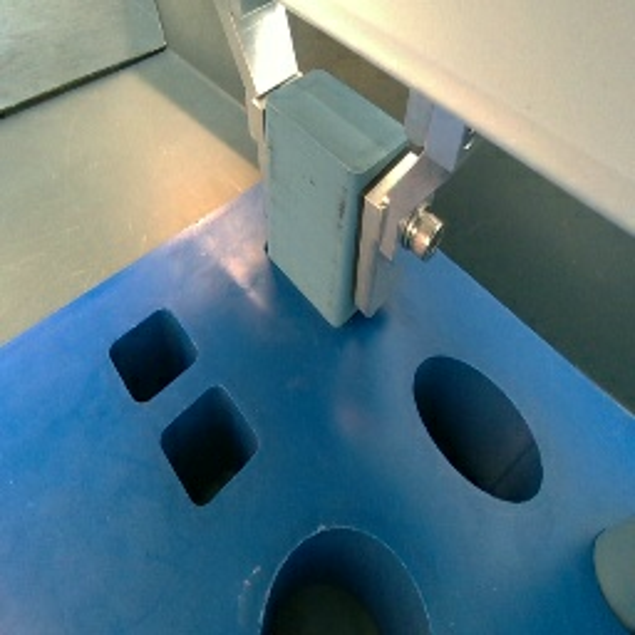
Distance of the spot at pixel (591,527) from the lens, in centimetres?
11.4

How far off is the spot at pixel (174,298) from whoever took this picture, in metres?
0.140

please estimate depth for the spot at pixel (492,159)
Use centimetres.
20.5

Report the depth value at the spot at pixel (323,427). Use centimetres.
12.1

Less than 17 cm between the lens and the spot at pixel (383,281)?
Yes.

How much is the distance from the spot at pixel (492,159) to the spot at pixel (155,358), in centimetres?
18.3

